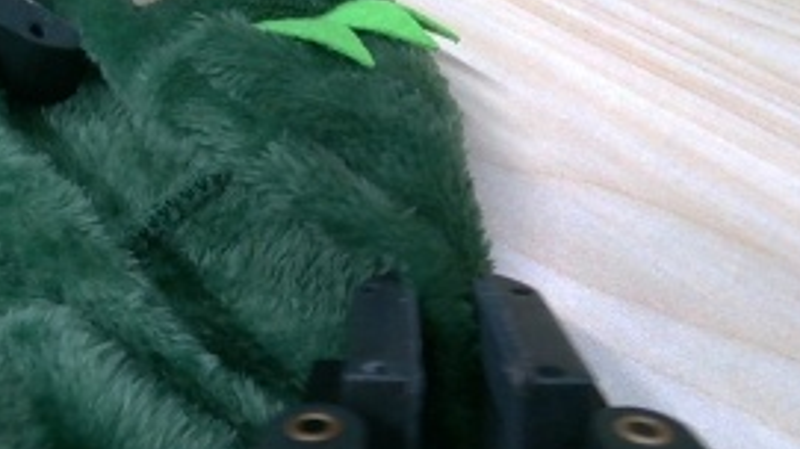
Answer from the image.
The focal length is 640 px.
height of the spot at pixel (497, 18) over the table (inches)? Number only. 0.0
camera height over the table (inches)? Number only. 4.4
